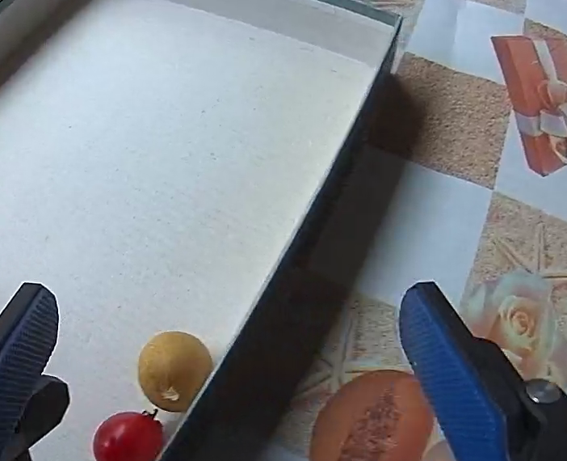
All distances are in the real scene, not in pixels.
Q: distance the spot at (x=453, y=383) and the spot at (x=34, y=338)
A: 8.8 cm
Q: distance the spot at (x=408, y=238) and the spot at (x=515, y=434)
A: 13.2 cm
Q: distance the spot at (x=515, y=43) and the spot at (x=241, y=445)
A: 24.8 cm
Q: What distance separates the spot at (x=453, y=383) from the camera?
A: 9.2 cm
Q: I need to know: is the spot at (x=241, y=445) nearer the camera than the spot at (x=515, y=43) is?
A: yep
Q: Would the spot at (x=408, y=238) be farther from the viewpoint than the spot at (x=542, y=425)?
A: yep
